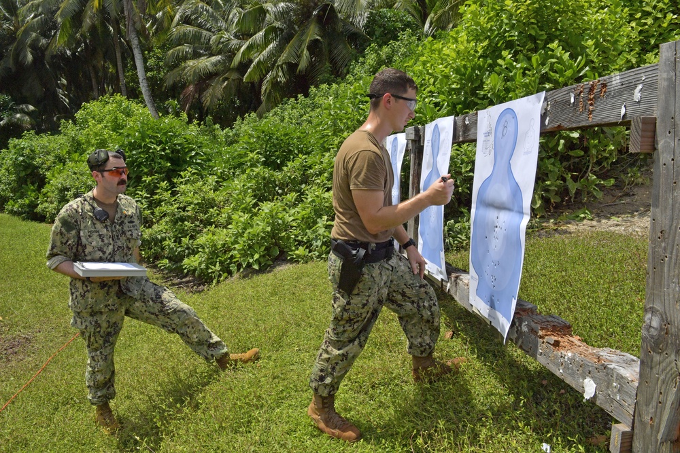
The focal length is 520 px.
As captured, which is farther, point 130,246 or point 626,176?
point 626,176

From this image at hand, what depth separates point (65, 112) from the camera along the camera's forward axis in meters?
39.1

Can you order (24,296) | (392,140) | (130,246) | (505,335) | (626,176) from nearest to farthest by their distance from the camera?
1. (505,335)
2. (130,246)
3. (392,140)
4. (626,176)
5. (24,296)

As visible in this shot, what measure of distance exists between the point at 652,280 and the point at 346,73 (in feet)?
58.2

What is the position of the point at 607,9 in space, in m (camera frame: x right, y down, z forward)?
(3.38, -2.75, 6.63)

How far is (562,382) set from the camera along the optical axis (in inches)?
133

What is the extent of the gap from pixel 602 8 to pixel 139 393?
747 cm

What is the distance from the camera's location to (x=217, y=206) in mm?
9547

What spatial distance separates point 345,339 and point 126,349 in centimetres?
341

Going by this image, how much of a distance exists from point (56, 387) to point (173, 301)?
1.73 m

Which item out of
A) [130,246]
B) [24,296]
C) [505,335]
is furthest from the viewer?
[24,296]

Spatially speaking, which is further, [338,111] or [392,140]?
[338,111]

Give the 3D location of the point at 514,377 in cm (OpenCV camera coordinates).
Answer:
(115, 100, 347)

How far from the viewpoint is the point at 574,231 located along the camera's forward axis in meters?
6.16

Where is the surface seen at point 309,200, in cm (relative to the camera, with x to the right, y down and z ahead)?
(-47, -41, 815)

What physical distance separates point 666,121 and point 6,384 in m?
5.79

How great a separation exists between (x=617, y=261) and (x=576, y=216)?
5.49 ft

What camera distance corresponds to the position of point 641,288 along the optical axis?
14.4 feet

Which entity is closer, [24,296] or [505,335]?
[505,335]

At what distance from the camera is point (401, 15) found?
17.9 metres

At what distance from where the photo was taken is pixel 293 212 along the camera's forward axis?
8273 millimetres

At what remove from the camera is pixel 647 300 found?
2.01 meters

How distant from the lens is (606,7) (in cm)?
724
